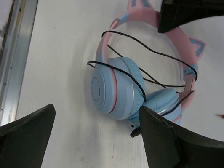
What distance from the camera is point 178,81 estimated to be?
0.327 m

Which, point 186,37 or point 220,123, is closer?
point 186,37

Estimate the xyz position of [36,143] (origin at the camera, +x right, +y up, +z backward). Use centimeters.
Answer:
(-5.1, -4.0, -10.6)

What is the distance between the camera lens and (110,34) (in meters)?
0.239

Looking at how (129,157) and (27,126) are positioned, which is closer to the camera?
(27,126)

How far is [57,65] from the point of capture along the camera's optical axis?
272mm

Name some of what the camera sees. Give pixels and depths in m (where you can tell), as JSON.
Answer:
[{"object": "metal rail", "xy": [11, 68], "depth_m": 0.252}, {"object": "thin black cable", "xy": [139, 41]}]

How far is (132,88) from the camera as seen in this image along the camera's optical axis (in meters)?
0.205

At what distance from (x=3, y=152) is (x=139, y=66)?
10.60 inches

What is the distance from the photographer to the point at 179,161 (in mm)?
73

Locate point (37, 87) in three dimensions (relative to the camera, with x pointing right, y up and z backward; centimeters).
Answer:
(-11.8, -0.6, -25.4)

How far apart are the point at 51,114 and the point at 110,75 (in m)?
0.094

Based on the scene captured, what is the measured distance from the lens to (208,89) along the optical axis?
13.41 inches

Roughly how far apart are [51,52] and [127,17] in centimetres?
13.6

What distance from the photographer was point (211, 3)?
0.220m

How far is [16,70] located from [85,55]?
11.3 cm

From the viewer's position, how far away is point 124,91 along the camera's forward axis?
20.4 cm
